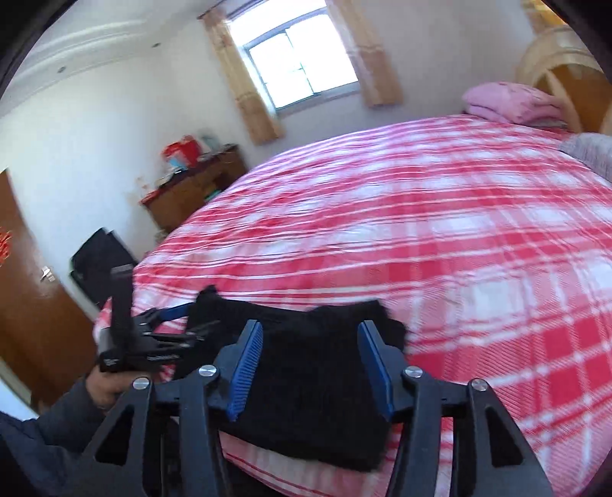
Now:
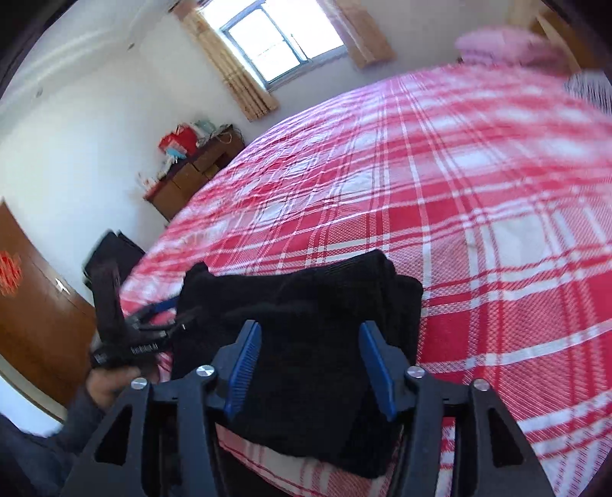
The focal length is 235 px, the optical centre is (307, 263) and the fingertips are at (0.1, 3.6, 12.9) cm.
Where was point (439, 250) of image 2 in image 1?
[424, 303]
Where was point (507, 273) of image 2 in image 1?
[478, 324]
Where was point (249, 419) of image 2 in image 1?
[251, 421]
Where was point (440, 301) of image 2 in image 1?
[422, 342]
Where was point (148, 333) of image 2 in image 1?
[165, 343]
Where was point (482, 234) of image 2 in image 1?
[462, 293]
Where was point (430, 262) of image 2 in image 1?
[416, 311]
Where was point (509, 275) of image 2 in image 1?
[480, 326]
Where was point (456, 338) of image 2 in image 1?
[434, 370]
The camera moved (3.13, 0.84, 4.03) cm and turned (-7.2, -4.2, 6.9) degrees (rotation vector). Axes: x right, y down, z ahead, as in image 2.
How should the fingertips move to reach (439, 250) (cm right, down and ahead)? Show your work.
Match in image 1: (424, 303)
Lens distortion: too large to triangulate
Estimated depth ≈ 16.5 cm
Right of the camera ≈ 10.4 cm
Down from the camera ≈ -1.0 cm
From the fingertips = (right, down, depth) - fingertips = (10.4, -1.0, 16.5) - (0.1, 3.6, 12.9) = (10.3, -4.6, 3.6) cm
Between the fingers? no
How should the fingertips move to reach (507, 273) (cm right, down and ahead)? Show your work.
Match in image 1: (478, 324)
Lens distortion: too large to triangulate
Estimated depth ≈ 11.5 cm
Right of the camera ≈ 13.3 cm
Down from the camera ≈ 0.7 cm
From the fingertips = (right, down, depth) - fingertips = (13.3, 0.7, 11.5) - (0.1, 3.6, 12.9) = (13.2, -2.9, -1.4) cm
Between the fingers? no
